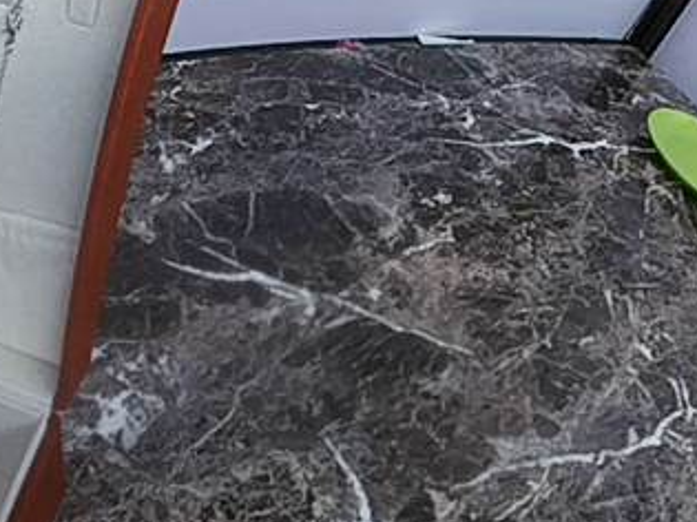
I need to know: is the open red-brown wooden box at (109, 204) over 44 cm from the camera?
Nope.
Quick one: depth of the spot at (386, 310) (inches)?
The depth is 16.1 in.
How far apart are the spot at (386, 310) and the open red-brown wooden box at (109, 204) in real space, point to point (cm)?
It comes to 21.3 cm.
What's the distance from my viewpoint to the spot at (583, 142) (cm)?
That's 61.2 cm.
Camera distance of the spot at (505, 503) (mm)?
It's roughly 346 mm from the lens.
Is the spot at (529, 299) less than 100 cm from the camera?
Yep.
